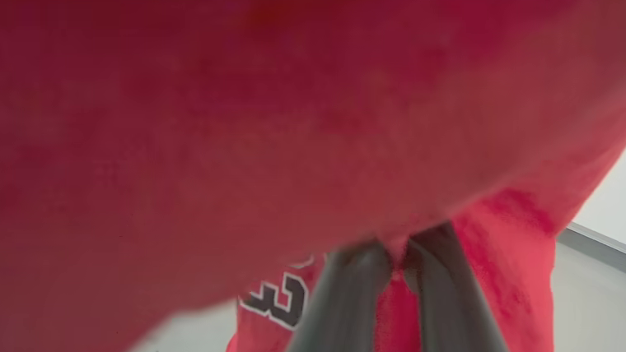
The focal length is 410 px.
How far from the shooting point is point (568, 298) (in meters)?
0.728

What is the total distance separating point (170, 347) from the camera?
2.402 ft

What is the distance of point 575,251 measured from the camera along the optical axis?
0.829m

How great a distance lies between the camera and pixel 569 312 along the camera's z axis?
2.309 feet

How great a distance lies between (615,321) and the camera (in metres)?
0.675

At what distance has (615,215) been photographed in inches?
28.25

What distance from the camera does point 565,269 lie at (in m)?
0.790
